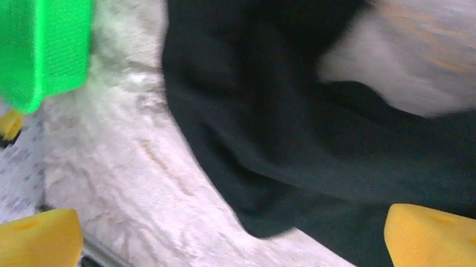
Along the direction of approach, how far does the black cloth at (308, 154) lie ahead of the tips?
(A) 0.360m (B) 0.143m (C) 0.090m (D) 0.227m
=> (C) 0.090m
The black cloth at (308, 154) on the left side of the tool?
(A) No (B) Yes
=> (A) No
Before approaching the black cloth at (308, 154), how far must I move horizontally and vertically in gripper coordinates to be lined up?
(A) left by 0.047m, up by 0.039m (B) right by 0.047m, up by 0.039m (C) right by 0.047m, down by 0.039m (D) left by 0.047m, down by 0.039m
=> (C) right by 0.047m, down by 0.039m
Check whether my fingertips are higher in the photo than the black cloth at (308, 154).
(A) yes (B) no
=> (B) no
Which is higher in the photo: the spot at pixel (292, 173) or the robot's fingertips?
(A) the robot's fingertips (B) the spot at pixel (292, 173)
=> (B) the spot at pixel (292, 173)
